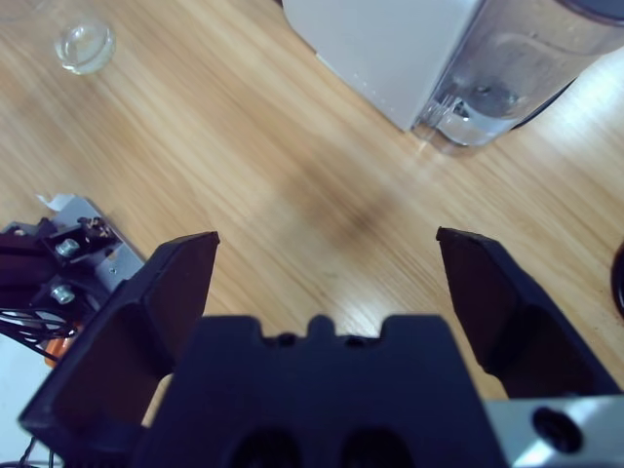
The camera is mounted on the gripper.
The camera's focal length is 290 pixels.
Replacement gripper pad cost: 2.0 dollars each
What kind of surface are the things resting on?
They are on a light brown surface with a wood grain.
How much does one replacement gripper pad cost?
2.0 dollars
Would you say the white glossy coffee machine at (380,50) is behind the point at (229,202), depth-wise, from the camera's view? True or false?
False
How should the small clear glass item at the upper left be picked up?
Gently, with a light grip
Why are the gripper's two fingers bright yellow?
They aren't yellow; they're dark, nearly black
